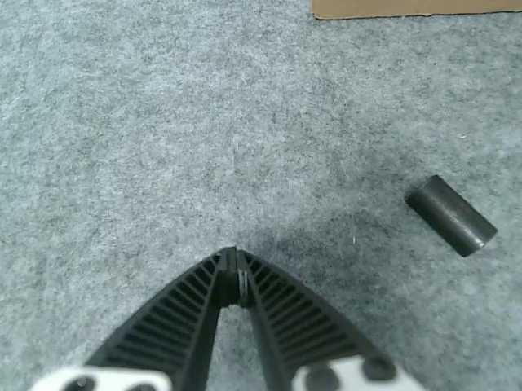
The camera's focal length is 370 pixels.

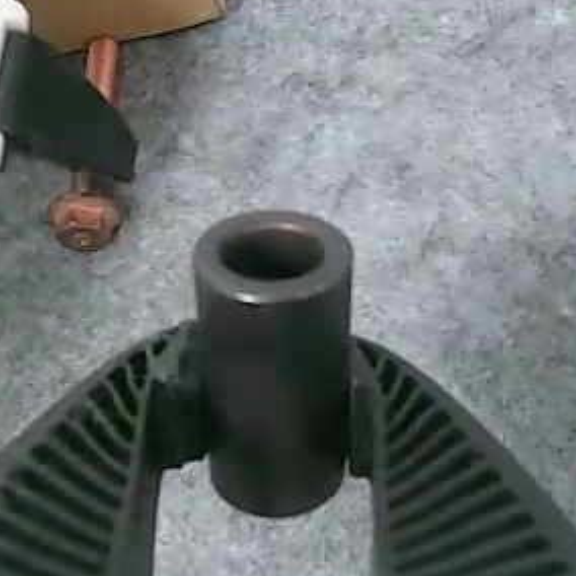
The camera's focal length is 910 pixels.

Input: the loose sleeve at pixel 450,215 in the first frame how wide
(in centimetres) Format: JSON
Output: {"estimate_cm": 2}
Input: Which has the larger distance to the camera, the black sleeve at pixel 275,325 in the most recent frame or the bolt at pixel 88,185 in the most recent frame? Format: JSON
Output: {"estimate": "bolt"}
